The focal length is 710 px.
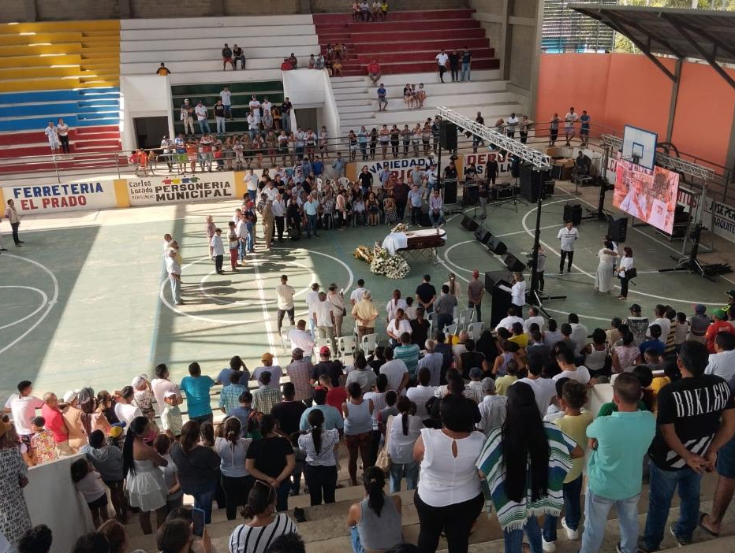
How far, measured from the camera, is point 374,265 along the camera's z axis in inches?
731

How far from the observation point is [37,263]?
1965 cm

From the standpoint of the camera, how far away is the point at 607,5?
71.1ft

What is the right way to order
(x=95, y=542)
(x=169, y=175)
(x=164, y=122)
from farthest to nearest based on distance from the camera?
1. (x=164, y=122)
2. (x=169, y=175)
3. (x=95, y=542)

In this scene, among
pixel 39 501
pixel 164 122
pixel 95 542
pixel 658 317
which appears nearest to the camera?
pixel 95 542

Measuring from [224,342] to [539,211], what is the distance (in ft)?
24.5

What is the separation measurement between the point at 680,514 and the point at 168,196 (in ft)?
73.9

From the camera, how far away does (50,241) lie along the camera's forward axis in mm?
21471

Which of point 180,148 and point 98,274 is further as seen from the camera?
point 180,148

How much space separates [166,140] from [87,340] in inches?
524

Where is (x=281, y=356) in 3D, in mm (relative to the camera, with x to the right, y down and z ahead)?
(-1764, 1635, 14469)

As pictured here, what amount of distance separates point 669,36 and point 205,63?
65.0 ft

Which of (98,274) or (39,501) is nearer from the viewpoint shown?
(39,501)

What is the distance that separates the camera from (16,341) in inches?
602

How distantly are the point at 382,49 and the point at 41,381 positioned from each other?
2659 cm

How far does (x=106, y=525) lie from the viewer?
184 inches

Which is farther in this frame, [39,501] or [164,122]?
[164,122]

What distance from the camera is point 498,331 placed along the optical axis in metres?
11.3

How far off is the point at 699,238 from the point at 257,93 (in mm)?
20162

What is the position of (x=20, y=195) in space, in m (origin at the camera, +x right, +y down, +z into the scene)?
(-11.79, -2.75, 24.01)

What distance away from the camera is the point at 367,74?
33.8 m

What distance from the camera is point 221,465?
7.28 metres

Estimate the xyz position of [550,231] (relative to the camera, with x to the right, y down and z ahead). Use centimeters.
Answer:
(565, -141, 2189)
